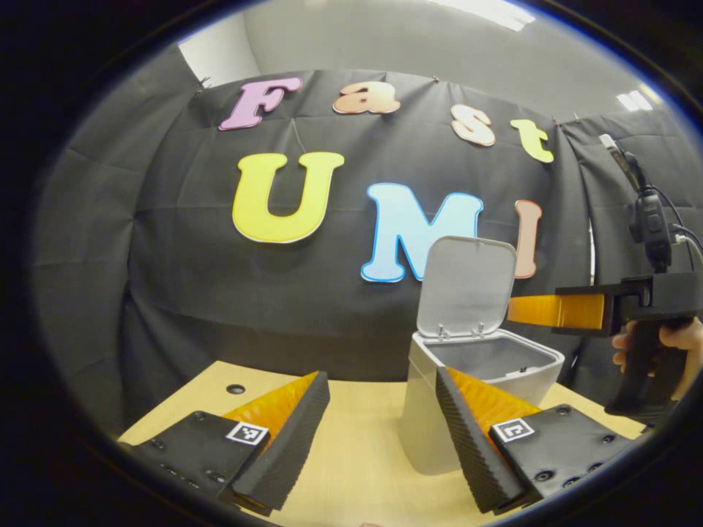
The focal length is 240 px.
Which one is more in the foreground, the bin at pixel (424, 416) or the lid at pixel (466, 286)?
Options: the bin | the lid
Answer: the bin
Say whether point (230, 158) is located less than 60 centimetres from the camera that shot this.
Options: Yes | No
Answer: No
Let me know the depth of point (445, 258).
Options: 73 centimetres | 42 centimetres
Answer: 42 centimetres
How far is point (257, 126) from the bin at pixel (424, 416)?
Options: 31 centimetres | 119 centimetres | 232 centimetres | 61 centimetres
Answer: 119 centimetres
